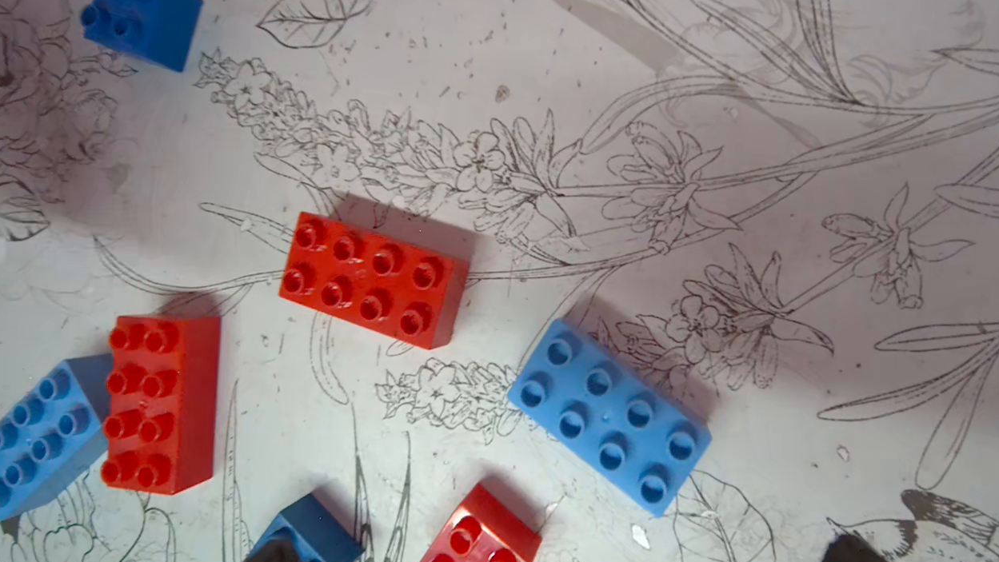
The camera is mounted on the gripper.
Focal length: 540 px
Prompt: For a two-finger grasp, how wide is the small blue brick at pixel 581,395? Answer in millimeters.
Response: Approximately 32 mm.

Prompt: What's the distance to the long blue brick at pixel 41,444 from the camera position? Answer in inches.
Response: Approximately 8.6 in.

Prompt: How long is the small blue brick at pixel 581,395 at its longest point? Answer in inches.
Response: Approximately 2.5 in.

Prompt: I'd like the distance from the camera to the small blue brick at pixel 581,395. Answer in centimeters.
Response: Approximately 18.4 cm.

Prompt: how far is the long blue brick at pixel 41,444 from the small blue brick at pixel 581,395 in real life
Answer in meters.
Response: Approximately 0.222 m.

